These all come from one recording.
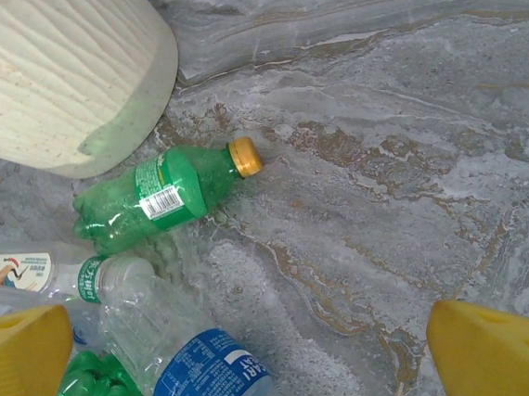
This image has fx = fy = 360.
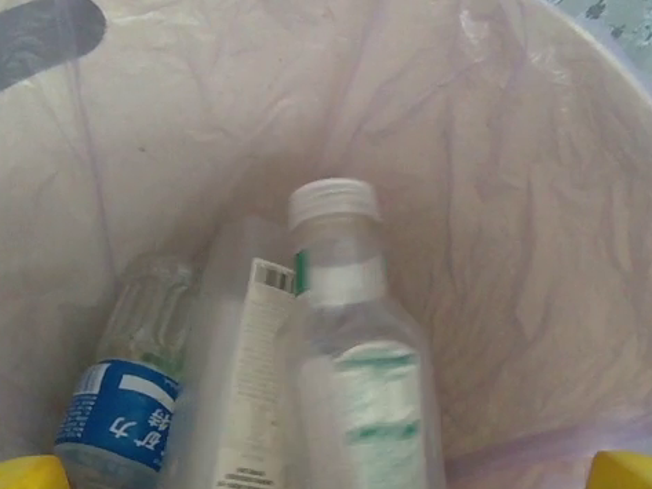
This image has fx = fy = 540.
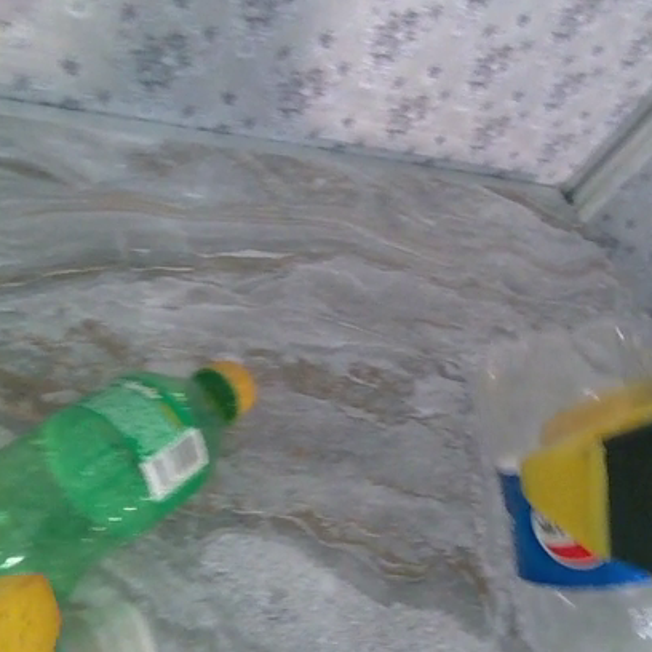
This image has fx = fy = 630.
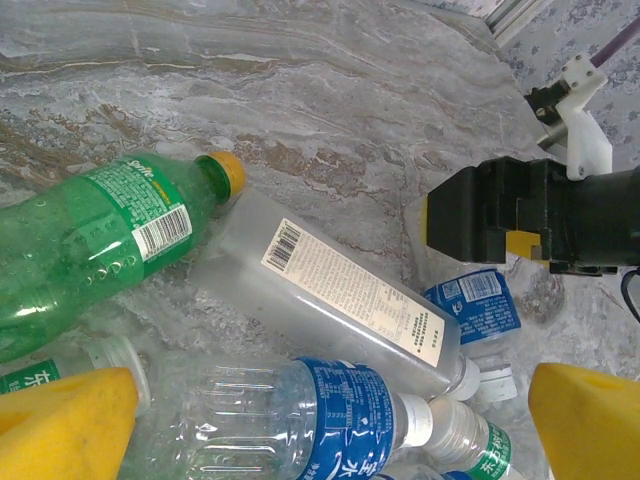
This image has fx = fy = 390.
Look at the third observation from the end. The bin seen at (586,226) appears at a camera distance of 19 cm.
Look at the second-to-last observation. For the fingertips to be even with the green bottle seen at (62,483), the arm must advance 11 cm.
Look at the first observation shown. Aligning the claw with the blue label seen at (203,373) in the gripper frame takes 3 cm left and 12 cm down.
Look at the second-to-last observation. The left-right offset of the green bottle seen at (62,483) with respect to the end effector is 11 cm left.
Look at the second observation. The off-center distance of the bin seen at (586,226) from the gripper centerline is 9 cm right.
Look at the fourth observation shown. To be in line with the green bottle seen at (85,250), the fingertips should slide 11 cm left.
